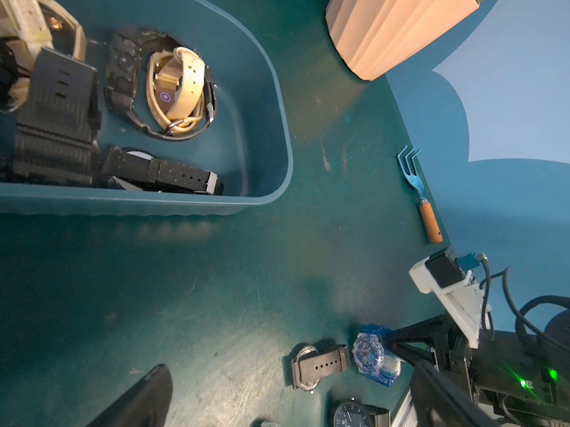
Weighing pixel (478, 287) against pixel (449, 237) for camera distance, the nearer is pixel (478, 287).
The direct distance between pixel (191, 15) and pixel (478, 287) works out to 13.7 in.
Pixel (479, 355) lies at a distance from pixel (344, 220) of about 7.9 in.
